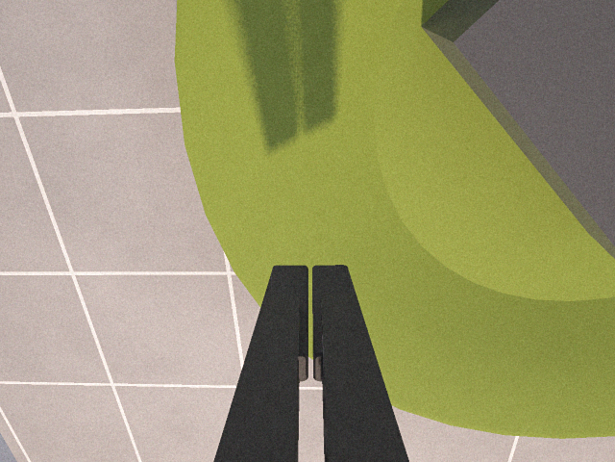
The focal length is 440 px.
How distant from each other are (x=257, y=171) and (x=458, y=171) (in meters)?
0.060

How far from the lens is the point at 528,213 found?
137 mm

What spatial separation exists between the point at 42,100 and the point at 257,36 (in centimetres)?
7.2

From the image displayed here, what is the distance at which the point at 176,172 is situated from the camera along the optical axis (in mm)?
140

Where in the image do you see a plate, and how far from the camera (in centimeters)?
[428,220], 14.0 centimeters

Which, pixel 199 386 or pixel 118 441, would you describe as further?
pixel 118 441

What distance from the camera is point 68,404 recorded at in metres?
0.199

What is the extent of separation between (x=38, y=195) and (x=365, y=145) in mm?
110

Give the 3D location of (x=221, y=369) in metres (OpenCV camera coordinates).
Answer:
(-0.036, 0.058, 0.183)

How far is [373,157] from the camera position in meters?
0.130

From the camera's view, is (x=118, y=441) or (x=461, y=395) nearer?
(x=461, y=395)

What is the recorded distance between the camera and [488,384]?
15.8 centimetres

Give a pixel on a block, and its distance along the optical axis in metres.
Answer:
(599, 118), 0.089 metres

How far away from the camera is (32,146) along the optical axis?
13.8 centimetres

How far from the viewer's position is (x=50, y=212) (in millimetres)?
149

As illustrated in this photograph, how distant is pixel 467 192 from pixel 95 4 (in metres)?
0.118

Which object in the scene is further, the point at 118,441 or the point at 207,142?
the point at 118,441

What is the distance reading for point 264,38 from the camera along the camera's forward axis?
0.106 metres

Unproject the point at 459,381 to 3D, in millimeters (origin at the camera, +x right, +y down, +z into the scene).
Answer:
(54, 54, 158)
